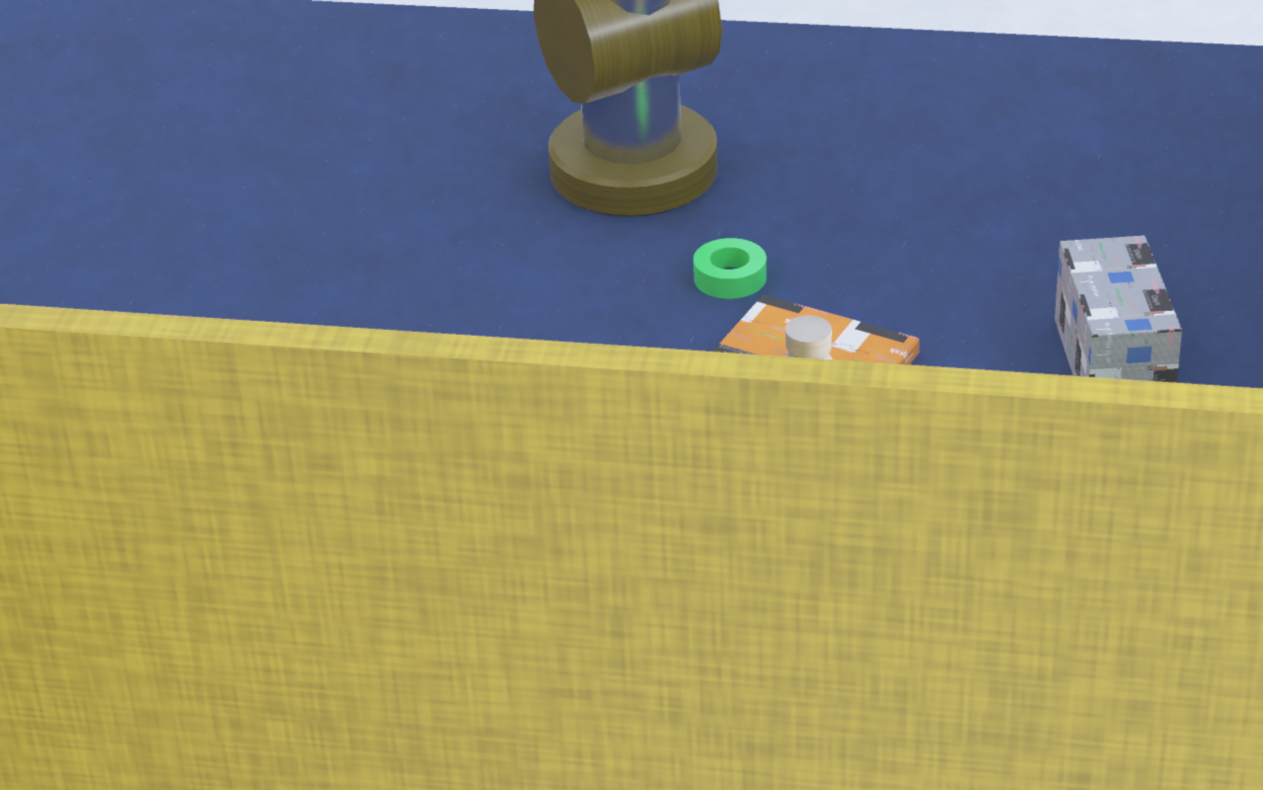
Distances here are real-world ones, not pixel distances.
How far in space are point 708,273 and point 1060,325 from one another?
0.910 feet

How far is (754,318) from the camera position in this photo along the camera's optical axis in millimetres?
2089

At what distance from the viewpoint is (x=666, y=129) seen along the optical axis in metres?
2.233

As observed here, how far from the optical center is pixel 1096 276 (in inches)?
79.15

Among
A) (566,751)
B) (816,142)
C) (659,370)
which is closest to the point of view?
(659,370)

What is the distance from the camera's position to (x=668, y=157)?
7.361 ft

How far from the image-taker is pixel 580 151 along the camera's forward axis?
88.85 inches

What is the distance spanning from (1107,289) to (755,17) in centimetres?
191.2

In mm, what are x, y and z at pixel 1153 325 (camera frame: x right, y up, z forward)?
(378, 50, 1958)

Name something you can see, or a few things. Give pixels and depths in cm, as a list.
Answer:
- box (1116, 311): 197.4 cm

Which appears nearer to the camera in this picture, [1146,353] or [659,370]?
[659,370]

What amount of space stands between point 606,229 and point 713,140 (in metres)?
0.126

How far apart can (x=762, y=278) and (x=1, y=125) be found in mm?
724

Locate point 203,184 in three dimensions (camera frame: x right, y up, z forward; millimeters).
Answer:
(-365, 180, 2305)

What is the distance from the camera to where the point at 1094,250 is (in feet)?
6.689

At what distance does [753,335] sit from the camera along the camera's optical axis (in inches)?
81.55

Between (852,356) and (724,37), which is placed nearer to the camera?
(852,356)

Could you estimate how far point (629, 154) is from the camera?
2233 mm
